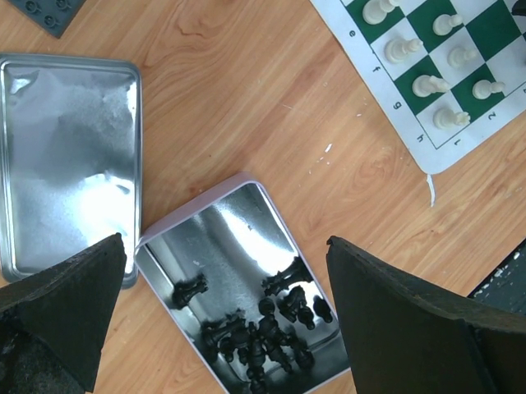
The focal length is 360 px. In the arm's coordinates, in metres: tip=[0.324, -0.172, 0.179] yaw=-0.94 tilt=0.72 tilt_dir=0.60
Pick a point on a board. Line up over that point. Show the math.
Board: at (509, 37)
Where the gripper would land: (221, 196)
Gap right in the image ≈ 0.246 m
Gap up in the image ≈ 0.132 m
Image right, in the arm's axes = (cos(yaw), sin(yaw)) = (cos(-0.94), sin(-0.94)) = (0.590, -0.808)
Image up, in the arm's axes = (-sin(yaw), cos(yaw)) = (0.808, 0.590)
Move = gap right × image right + gap up × image up = 0.246 × (0.590, -0.808) + 0.132 × (0.808, 0.590) = (0.252, -0.121) m
Goal = tip + move = (0.324, -0.172) + (0.252, -0.121) = (0.576, -0.293) m
Distance to move = √(0.252² + (-0.121)²) = 0.280 m
Lined up before moving (within 0.02 m)? 0.280 ≥ 0.02, so no
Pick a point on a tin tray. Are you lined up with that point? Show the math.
Tin tray: at (64, 100)
Where the gripper would land: (221, 196)
Gap right in the image ≈ -0.128 m
Gap up in the image ≈ 0.072 m
Image right, in the arm's axes = (cos(yaw), sin(yaw)) = (cos(-0.94), sin(-0.94)) = (0.590, -0.808)
Image up, in the arm's axes = (-sin(yaw), cos(yaw)) = (0.808, 0.590)
Move = gap right × image right + gap up × image up = -0.128 × (0.590, -0.808) + 0.072 × (0.808, 0.590) = (-0.017, 0.146) m
Goal = tip + move = (0.324, -0.172) + (-0.017, 0.146) = (0.307, -0.026) m
Distance to move = √((-0.017)² + 0.146²) = 0.147 m
Lined up (within 0.02 m)? 0.147 ≥ 0.02, so no
